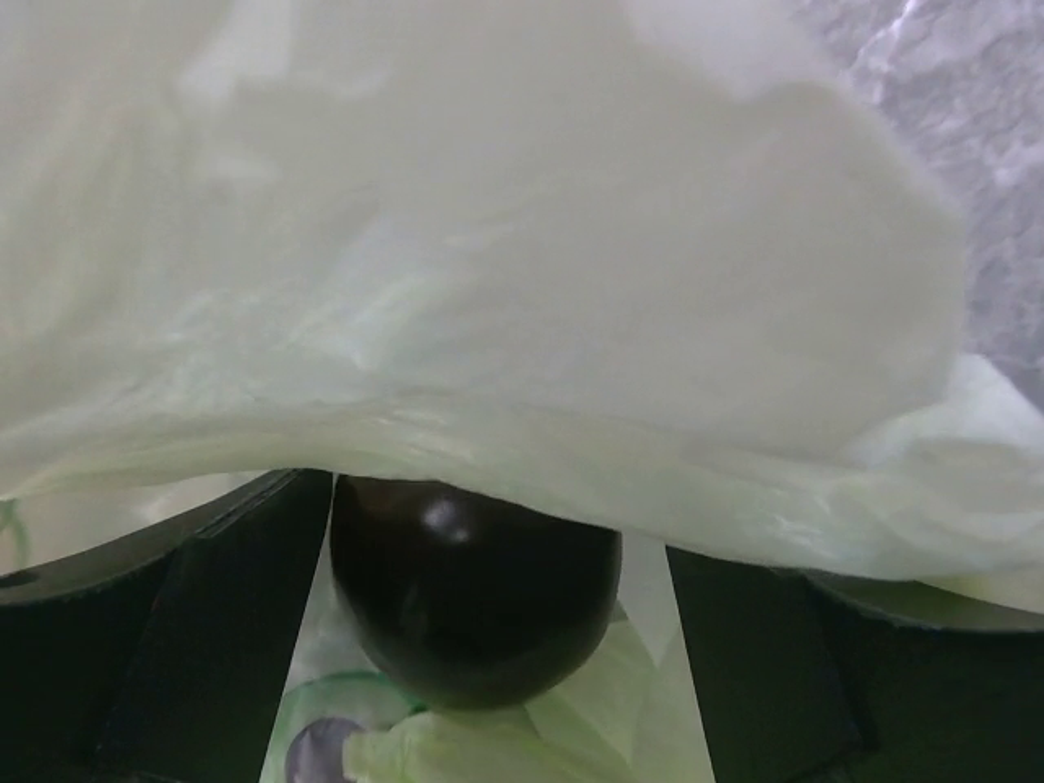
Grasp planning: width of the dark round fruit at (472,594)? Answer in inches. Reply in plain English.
In reality, the dark round fruit at (472,594) is 2.3 inches wide.
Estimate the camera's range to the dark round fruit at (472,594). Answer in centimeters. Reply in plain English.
The dark round fruit at (472,594) sits 12.3 centimeters from the camera.
